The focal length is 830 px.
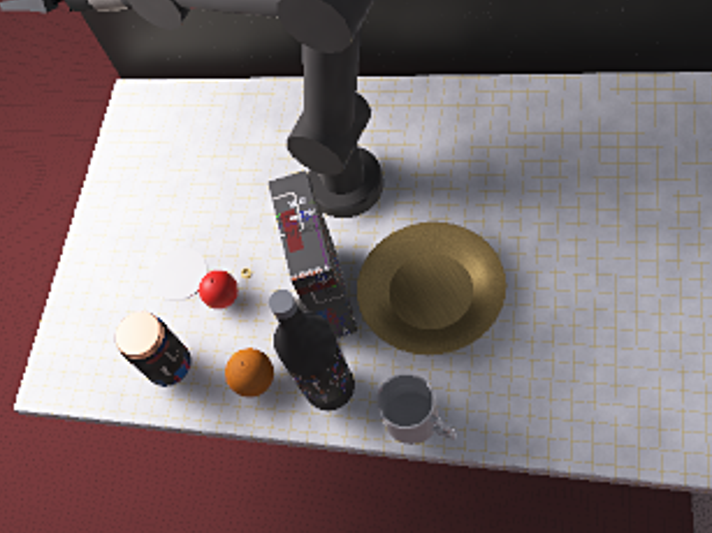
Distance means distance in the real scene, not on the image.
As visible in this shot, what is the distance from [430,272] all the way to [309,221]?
254 mm

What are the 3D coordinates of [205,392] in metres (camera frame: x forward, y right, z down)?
(1.239, -0.229, 0.191)

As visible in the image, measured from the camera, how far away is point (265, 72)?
60.23 inches

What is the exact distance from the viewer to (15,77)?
253.9 cm

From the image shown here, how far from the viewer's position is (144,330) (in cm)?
115.6

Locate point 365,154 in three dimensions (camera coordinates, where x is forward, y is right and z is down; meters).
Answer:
(1.346, 0.013, -0.181)

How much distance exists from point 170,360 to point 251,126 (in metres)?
0.473

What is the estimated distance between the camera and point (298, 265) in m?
1.068

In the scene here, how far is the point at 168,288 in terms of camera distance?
132.7 cm

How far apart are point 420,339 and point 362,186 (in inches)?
10.55

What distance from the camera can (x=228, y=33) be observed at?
1.444 metres

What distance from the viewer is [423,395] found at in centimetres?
118.1

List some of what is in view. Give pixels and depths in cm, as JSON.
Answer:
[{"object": "bottle", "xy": [311, 353], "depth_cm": 102.3}, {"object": "plate", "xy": [432, 288], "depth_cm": 125.5}, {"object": "box", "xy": [311, 253], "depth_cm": 107.2}, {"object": "mug", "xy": [409, 409], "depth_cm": 117.7}]

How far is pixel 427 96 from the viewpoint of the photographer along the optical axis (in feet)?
4.665
